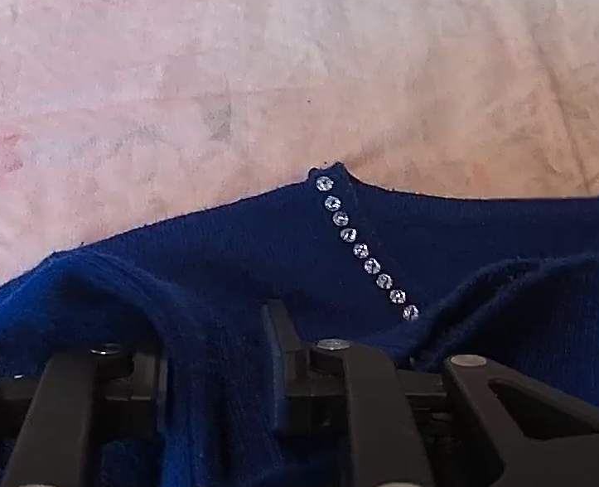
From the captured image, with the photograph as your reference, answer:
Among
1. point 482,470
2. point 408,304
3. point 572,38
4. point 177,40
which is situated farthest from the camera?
point 572,38

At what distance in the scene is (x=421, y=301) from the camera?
0.19 meters

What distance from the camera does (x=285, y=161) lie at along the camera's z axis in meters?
0.22

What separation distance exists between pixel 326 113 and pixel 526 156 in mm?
82

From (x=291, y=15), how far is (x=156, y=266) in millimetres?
147

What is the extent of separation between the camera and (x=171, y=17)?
0.26 metres

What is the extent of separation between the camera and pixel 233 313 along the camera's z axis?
0.553 ft

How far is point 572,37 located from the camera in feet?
0.93

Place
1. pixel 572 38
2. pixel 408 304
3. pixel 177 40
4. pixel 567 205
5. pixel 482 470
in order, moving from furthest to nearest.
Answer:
pixel 572 38, pixel 177 40, pixel 567 205, pixel 408 304, pixel 482 470

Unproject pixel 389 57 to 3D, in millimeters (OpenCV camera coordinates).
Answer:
(40, -79, 257)

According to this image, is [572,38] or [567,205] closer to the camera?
[567,205]

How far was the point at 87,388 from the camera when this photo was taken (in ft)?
0.27

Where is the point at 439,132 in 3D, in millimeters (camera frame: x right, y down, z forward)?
(55, -42, 234)

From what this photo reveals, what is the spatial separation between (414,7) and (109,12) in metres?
0.15

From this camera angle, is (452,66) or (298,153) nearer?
(298,153)

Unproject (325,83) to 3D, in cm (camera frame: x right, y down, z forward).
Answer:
(1.1, -6.5, 24.4)

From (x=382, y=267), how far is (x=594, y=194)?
0.327 feet

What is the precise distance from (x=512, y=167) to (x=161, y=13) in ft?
0.55

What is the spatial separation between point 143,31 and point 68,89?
4.7 centimetres

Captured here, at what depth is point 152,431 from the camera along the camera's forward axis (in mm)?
95

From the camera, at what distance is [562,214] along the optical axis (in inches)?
8.35

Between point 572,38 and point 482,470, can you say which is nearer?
point 482,470

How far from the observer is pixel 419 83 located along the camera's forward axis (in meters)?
0.25
